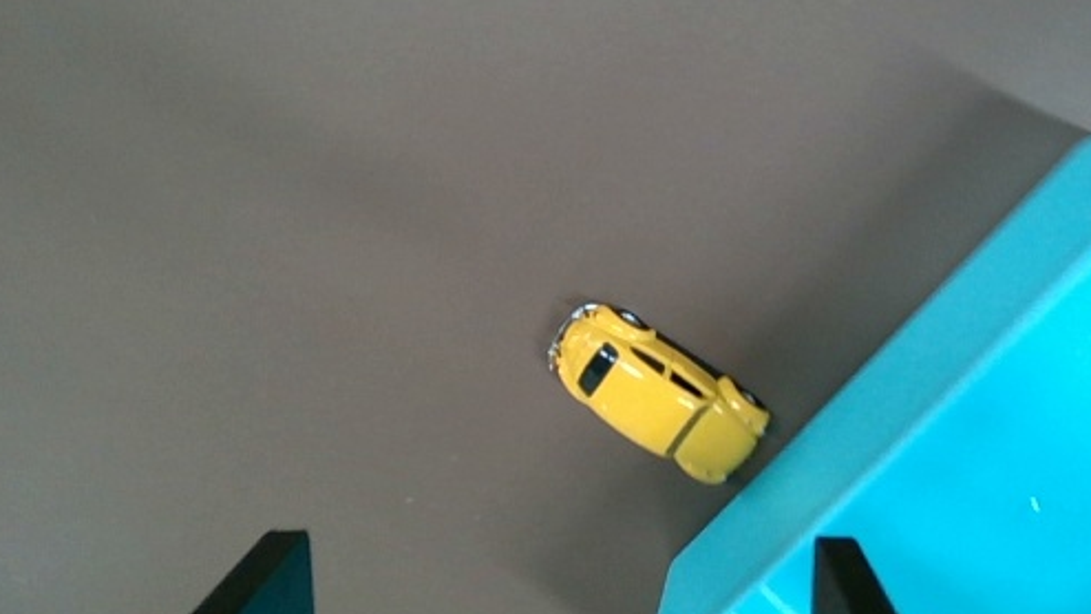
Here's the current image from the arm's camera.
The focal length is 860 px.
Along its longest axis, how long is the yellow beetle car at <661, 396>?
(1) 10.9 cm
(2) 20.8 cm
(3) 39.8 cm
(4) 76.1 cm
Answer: 1
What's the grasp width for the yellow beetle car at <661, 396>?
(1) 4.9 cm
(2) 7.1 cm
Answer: 1
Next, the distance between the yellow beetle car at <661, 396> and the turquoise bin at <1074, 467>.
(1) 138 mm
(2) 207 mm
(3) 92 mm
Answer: 2
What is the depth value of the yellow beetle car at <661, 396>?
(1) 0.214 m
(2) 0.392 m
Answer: 2
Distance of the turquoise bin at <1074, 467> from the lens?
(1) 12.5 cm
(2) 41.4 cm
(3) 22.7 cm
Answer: 2
